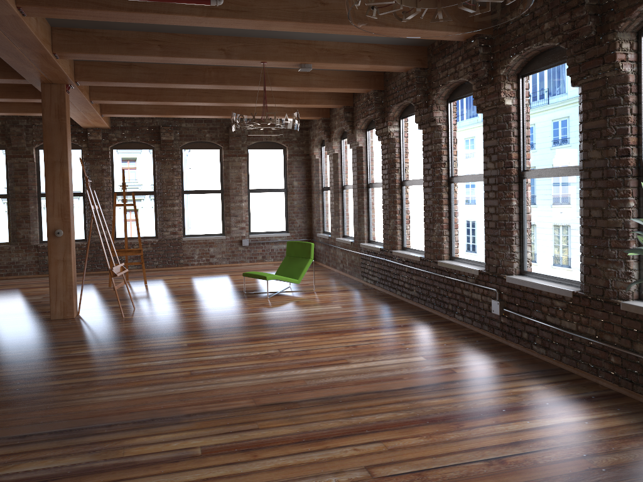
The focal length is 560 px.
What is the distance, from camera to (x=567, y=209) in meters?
4.94

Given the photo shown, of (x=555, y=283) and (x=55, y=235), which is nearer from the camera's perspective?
(x=555, y=283)

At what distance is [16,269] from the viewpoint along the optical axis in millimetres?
11531

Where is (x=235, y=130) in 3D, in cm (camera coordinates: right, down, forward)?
(-103, -102, 669)

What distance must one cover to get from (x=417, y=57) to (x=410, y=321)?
10.7ft

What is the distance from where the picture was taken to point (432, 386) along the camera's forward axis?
4.41 meters

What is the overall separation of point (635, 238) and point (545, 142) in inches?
54.7

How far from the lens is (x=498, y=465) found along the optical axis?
3.11 m

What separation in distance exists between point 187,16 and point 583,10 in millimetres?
3192

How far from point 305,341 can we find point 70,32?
13.5ft

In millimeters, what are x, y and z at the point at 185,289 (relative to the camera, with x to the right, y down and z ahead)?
(-2336, 1267, 9559)

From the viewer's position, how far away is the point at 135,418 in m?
3.92

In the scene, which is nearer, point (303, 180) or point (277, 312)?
point (277, 312)

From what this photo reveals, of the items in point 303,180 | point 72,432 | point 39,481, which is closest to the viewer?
point 39,481

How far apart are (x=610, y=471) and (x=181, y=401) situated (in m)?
2.89

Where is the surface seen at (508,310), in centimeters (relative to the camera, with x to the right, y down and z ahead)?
(186, 95, 553)

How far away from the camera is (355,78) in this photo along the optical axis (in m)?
8.30

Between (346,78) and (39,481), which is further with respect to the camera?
(346,78)

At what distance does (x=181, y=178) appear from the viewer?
1251cm

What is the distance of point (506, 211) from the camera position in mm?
5631

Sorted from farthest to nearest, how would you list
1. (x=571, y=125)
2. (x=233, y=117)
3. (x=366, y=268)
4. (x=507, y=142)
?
(x=366, y=268), (x=233, y=117), (x=507, y=142), (x=571, y=125)

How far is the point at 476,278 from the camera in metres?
6.15

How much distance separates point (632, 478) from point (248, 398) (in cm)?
256
